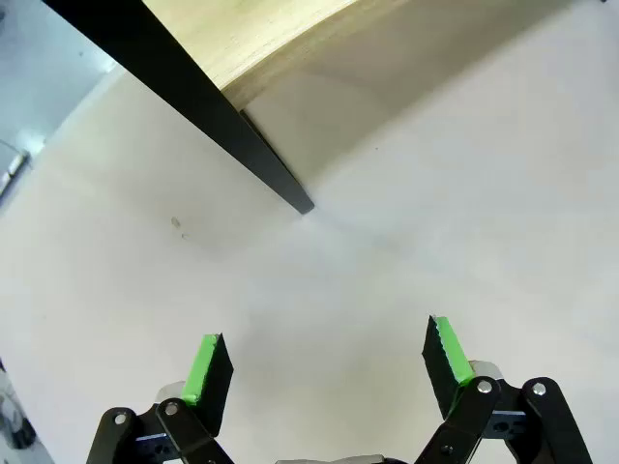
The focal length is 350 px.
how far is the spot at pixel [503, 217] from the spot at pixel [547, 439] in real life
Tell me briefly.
Around 192 mm.
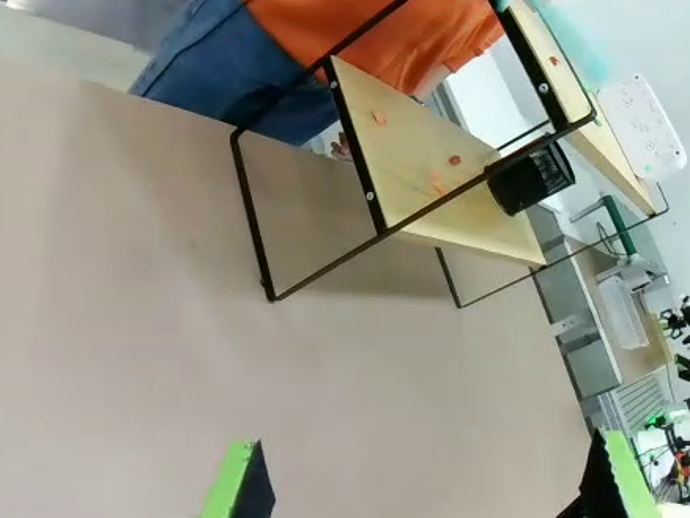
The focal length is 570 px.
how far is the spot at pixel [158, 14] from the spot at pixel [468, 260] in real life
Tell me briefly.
Around 1792 mm.
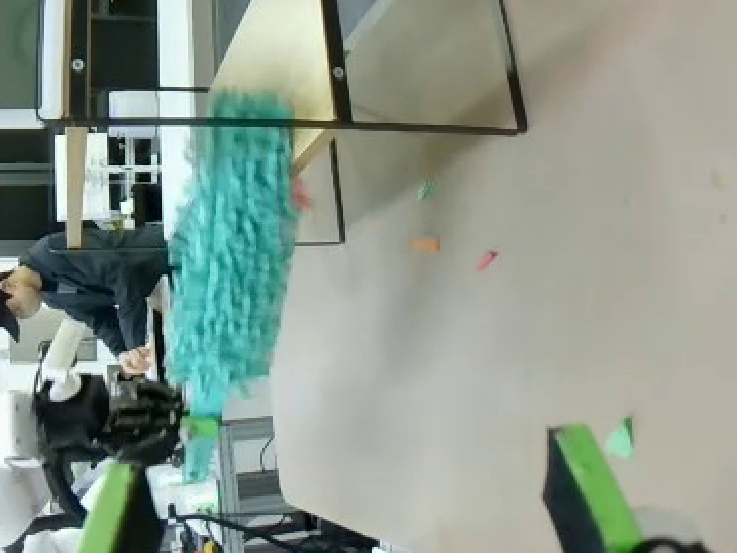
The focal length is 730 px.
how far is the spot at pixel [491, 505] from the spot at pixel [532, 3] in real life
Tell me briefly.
Around 427 mm.
